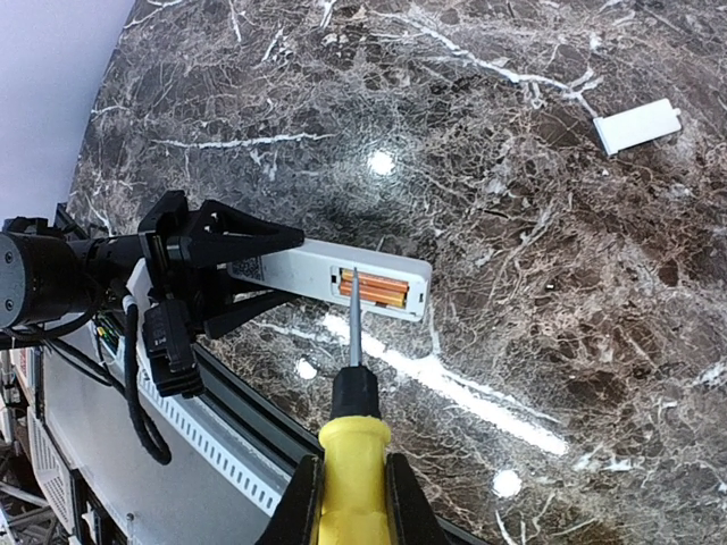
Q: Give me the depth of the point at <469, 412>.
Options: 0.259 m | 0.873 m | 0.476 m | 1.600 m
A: 0.259 m
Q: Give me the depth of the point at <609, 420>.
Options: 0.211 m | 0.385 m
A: 0.211 m
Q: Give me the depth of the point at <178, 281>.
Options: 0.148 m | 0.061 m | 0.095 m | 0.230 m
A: 0.230 m
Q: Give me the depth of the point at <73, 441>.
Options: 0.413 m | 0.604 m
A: 0.604 m
